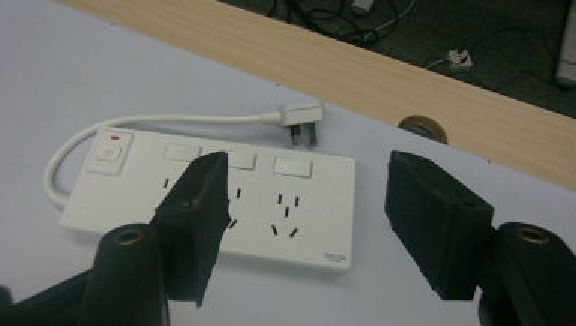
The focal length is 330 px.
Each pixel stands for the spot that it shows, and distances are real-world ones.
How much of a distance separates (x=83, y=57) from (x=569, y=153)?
486mm

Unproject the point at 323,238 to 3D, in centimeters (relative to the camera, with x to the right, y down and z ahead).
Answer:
(2.5, 5.3, 23.1)

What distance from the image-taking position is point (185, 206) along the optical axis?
7.1cm

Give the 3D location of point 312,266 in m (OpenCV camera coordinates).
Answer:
(0.017, 0.071, 0.224)

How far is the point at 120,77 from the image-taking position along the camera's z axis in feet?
1.031

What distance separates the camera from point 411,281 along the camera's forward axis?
242mm

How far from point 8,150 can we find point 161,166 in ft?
0.515

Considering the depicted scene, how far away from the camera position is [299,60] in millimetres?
354

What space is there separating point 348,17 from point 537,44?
2.186 feet

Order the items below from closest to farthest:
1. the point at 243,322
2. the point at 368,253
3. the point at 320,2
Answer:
the point at 243,322 → the point at 368,253 → the point at 320,2

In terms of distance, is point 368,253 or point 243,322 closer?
point 243,322

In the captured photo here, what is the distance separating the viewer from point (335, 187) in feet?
0.806

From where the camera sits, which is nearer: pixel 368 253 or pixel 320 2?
pixel 368 253

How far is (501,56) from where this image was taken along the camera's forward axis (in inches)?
44.48

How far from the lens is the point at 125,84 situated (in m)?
0.311

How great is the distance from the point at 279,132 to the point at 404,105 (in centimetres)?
13.5

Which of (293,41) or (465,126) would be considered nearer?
(465,126)

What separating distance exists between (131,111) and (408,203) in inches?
11.13

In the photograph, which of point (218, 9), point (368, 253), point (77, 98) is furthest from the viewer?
point (218, 9)

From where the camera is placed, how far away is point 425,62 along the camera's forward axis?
1112mm

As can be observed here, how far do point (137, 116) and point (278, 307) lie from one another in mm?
196

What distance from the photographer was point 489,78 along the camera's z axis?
1.091 meters

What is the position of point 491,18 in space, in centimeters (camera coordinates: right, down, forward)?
(74.6, -52.9, 120.1)
